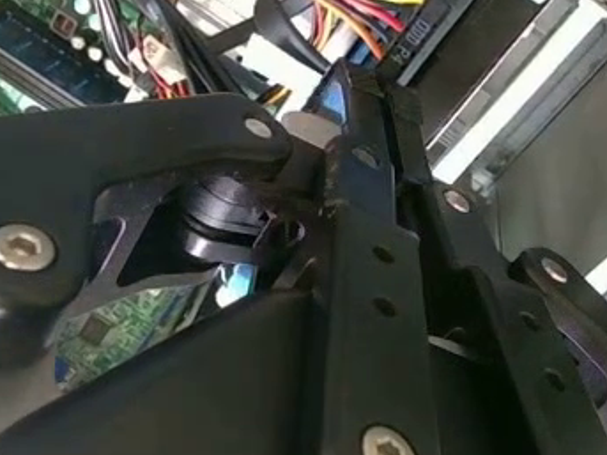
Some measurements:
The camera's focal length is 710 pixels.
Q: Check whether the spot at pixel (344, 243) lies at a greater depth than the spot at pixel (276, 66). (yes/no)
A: no
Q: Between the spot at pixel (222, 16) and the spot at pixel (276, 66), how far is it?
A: about 6.6 inches
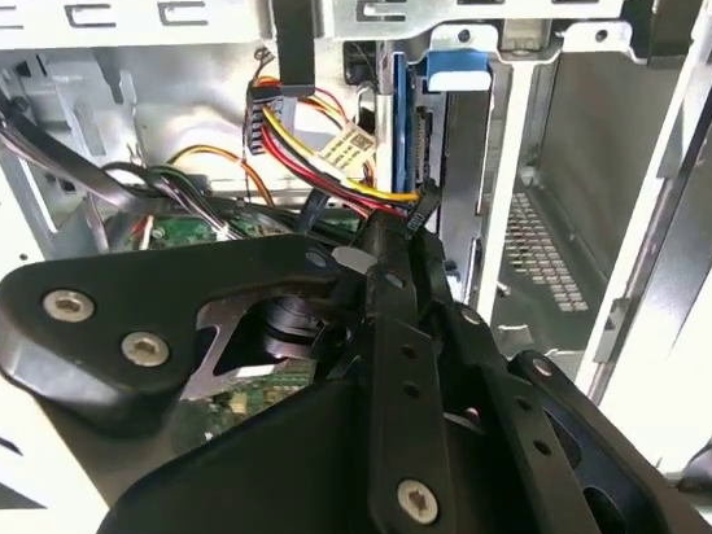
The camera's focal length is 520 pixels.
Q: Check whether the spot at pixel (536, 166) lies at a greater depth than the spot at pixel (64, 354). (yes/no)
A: yes
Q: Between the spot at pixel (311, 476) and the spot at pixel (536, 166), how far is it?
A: about 11.5 inches
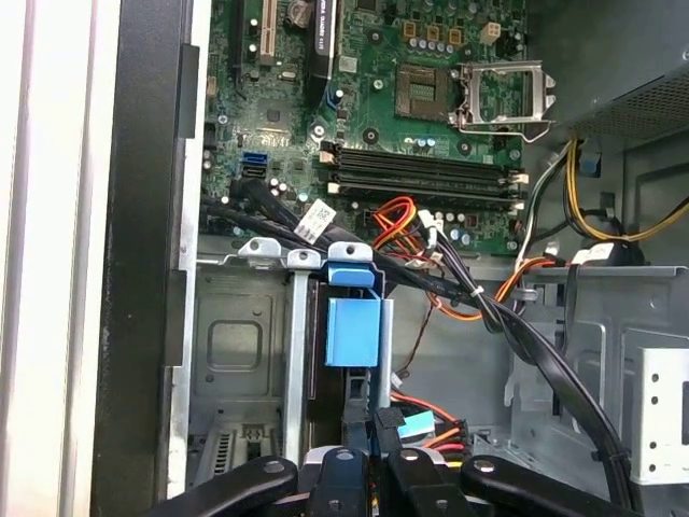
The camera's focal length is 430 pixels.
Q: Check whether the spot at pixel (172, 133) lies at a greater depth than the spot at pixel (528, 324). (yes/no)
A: no
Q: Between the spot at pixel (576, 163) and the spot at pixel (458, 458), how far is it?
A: about 11.0 inches
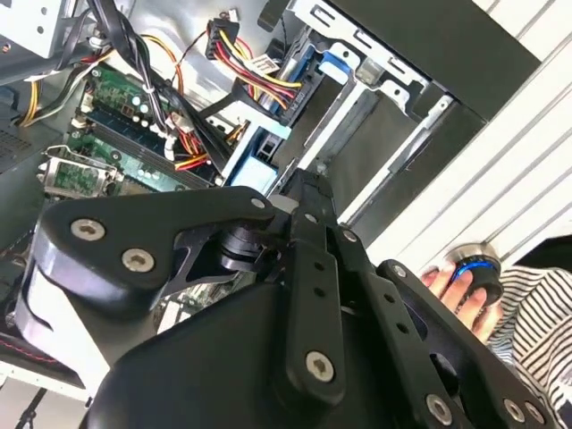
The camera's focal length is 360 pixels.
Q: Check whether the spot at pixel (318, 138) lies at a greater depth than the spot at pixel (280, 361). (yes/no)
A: yes
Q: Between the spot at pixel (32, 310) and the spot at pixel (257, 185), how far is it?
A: about 6.5 inches
